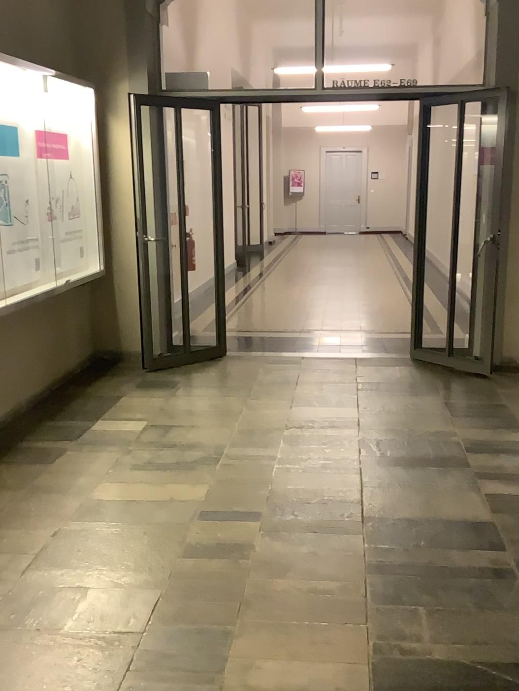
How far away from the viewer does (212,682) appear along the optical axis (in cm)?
239

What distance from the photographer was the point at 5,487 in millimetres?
3972

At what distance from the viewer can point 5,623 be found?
273 centimetres

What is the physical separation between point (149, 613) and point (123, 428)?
2.13 m

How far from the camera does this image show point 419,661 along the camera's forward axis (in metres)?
2.47

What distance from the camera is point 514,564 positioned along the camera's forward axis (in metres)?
3.06

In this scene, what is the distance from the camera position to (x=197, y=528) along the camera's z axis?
3467 millimetres

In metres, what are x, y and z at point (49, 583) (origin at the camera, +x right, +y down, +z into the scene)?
(-0.80, 0.91, 3.00)

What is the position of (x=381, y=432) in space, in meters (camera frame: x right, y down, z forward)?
(0.73, 0.52, 4.67)

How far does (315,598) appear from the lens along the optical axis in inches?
113

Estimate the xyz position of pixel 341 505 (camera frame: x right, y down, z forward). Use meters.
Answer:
(0.39, 0.76, 3.67)

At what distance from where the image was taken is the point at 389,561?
10.3ft

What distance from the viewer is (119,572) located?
307 centimetres
